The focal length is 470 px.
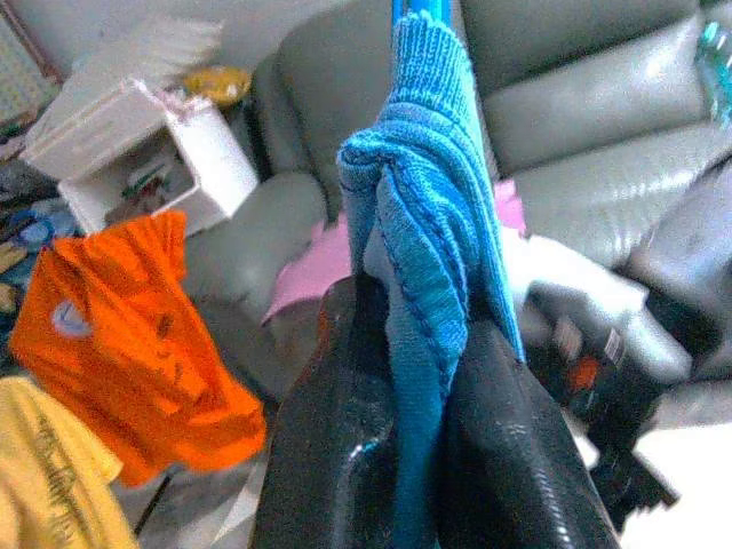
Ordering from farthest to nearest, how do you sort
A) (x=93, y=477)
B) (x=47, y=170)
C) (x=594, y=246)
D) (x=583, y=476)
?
(x=47, y=170), (x=594, y=246), (x=93, y=477), (x=583, y=476)

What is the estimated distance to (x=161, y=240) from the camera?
2.873 ft

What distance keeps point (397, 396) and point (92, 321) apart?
935mm

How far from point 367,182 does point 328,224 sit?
120.3 cm

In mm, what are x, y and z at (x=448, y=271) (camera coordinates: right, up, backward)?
(11, 0, -64)

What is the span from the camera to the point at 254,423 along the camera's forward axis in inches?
40.57

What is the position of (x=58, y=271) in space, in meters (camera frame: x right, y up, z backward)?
(-0.554, 0.004, -0.821)

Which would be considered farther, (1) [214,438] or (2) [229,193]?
(2) [229,193]

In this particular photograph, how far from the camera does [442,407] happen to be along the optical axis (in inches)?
2.40

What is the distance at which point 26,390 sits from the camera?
2.000 feet

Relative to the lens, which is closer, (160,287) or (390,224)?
(390,224)

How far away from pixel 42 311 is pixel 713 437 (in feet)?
4.161

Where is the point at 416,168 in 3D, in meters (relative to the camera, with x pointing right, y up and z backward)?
(0.007, 0.016, -0.069)

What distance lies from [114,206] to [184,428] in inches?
25.72

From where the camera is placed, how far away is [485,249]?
0.250 feet

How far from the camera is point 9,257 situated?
1.145 m

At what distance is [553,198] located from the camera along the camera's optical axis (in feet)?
3.263

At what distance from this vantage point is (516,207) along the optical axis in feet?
3.308

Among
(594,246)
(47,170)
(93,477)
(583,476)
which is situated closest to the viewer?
(583,476)

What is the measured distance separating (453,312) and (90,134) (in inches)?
48.86

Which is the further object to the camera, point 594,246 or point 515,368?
point 594,246

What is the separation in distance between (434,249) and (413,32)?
0.049 meters

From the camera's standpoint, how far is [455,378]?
0.206ft
